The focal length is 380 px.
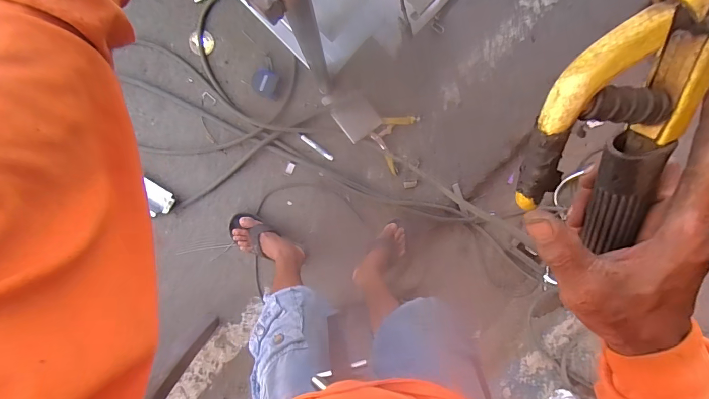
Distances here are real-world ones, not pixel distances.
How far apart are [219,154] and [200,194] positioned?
0.421 ft

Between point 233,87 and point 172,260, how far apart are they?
531 millimetres

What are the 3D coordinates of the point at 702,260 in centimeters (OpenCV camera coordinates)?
(18.3, 3.2, 19.9)

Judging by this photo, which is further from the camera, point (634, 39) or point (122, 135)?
point (122, 135)

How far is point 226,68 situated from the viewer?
1073 mm

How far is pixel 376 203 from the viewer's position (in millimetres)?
1129

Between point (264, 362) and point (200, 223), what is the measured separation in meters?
0.604

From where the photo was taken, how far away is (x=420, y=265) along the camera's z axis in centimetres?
118.3

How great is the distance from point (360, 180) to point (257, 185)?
0.990 ft

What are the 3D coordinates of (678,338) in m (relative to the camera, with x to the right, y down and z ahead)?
(0.192, 0.082, 0.224)

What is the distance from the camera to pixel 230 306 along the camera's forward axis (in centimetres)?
115.5

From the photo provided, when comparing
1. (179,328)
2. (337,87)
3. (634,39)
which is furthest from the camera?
(179,328)

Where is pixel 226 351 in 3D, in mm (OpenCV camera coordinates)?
(-393, 467, 1162)

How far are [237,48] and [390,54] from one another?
430mm

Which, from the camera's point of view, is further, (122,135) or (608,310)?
(122,135)

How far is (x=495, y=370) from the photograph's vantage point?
116.5 cm

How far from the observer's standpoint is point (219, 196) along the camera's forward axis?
110.5cm

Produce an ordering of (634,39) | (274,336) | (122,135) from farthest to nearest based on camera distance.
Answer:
1. (274,336)
2. (122,135)
3. (634,39)

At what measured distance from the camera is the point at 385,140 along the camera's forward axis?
1089 millimetres

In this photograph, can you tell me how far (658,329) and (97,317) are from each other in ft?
1.030

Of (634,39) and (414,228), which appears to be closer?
(634,39)

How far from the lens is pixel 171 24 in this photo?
42.60 inches

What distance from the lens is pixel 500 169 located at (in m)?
1.164
